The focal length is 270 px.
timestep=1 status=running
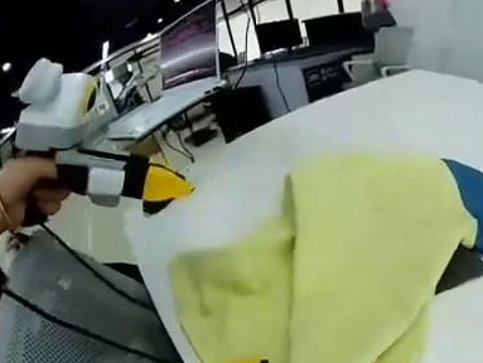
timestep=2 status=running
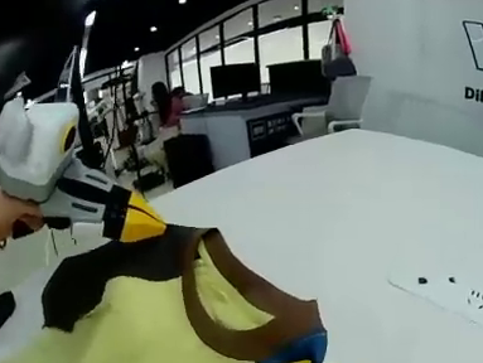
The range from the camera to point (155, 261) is 24.4 cm.
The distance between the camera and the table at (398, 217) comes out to 30.8 cm.
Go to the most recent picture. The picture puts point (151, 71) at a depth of 580.8 cm.
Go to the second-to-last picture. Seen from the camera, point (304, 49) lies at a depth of 258.9 cm.
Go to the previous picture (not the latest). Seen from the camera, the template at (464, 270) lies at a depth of 16.7 cm.
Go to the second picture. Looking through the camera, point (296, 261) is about 26.7 cm away.
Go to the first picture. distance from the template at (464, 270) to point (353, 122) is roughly 40.8 cm
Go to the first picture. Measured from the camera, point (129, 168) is 22.5 cm away.
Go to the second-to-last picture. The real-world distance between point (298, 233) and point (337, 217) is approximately 4.5 cm.
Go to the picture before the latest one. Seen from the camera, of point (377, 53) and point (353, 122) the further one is point (377, 53).
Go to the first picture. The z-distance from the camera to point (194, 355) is 20.8 cm.
